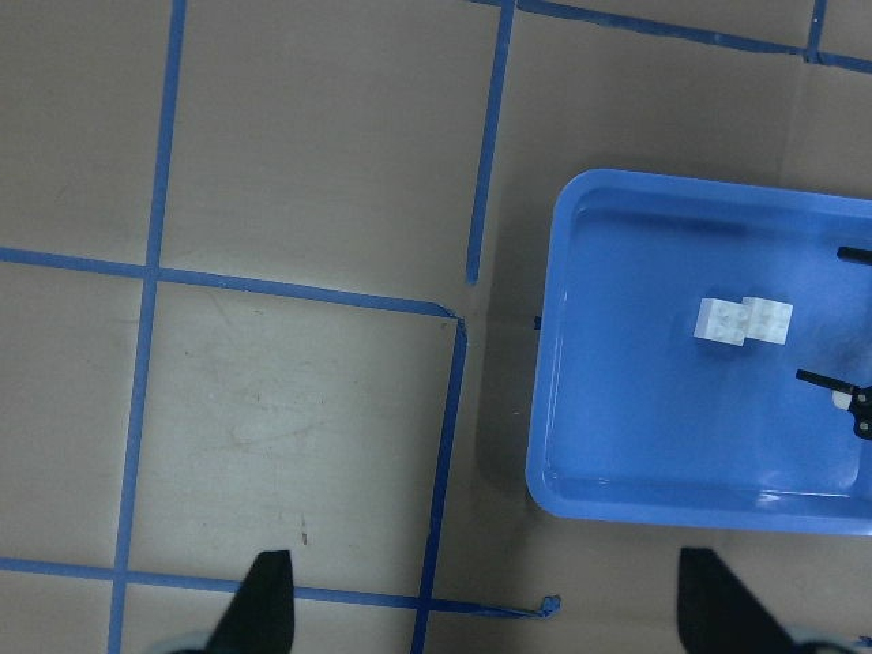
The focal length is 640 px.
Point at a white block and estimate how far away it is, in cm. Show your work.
Pixel: (722, 320)
Edge pixels: (698, 316), (745, 326)
Apparent size = sqrt((745 - 698)^2 + (326 - 316)^2) = 48 px
Actual size: about 3.4 cm
Distance from the camera = focal length * actual size / apparent size = 640 * 3.4 / 48 = 45.3 cm
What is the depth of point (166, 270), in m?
0.465
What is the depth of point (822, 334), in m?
0.499
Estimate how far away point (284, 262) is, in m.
0.471
